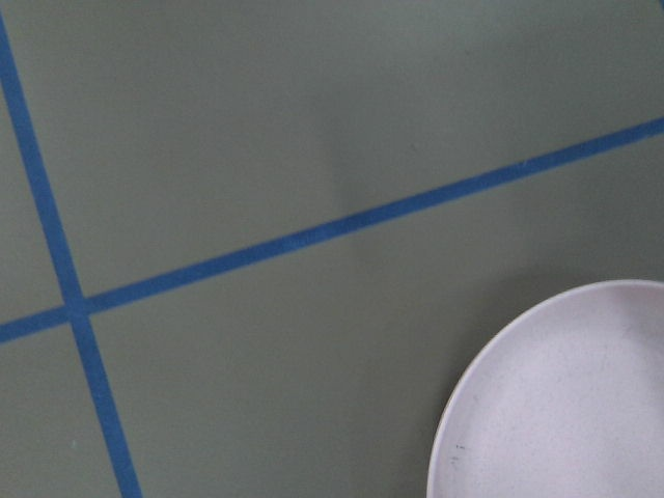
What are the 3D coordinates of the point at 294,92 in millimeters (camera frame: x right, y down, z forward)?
(-19, -81, 245)

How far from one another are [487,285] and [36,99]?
0.798ft

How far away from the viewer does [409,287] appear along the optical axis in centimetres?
24.8

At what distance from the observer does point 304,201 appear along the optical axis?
246mm

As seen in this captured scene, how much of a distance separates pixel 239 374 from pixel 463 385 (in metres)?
0.112

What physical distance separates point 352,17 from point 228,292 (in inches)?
6.11

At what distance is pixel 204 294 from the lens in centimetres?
23.8

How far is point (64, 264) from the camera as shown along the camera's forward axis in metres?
0.233

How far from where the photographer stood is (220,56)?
0.793 feet

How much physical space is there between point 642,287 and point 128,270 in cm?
25.9

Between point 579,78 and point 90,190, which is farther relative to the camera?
point 579,78

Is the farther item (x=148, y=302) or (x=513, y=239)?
(x=513, y=239)

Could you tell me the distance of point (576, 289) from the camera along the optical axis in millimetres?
246

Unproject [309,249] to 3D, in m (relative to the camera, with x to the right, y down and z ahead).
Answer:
(-0.012, -0.001, 0.245)

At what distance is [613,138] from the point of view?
266 millimetres

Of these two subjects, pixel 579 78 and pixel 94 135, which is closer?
pixel 94 135

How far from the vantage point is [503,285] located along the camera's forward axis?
0.838ft

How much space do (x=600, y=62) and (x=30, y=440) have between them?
354 mm

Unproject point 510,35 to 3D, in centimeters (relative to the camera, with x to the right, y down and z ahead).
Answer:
(9.7, -11.7, 26.1)

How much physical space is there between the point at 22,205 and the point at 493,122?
24.1 cm

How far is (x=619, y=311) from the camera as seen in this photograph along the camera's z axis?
0.253 m
